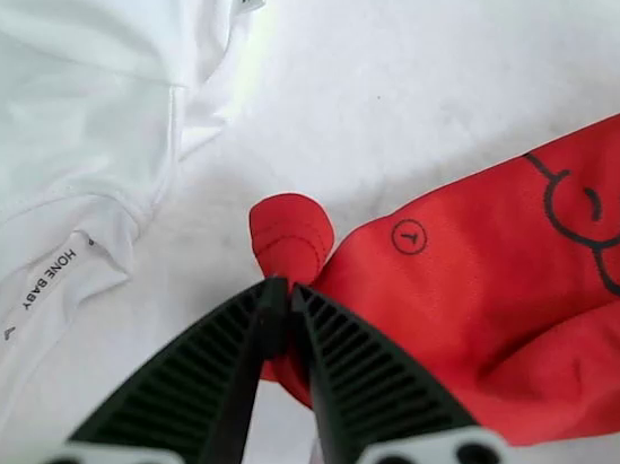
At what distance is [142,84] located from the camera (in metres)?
0.190

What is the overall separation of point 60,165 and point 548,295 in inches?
7.20

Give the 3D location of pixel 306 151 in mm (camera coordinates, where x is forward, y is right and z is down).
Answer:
(202, -1, -32)

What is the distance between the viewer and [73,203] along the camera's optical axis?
19.6 centimetres

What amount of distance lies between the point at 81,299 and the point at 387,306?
0.395 ft

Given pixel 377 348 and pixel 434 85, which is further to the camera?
pixel 434 85

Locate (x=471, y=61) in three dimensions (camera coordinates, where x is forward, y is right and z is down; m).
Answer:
(0.199, 0.064, -0.067)

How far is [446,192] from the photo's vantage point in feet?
0.588

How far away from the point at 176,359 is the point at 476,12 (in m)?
0.177

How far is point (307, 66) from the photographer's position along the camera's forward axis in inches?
8.10

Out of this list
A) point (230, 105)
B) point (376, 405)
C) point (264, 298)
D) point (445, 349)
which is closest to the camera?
point (376, 405)

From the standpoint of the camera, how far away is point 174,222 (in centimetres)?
20.5

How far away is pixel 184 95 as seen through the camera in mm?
189

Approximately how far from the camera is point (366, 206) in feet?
0.649

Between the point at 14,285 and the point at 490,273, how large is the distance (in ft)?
0.577

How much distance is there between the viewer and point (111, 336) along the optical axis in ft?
0.666

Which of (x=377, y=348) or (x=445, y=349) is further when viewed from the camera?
(x=445, y=349)

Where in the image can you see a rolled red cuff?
(288, 235)
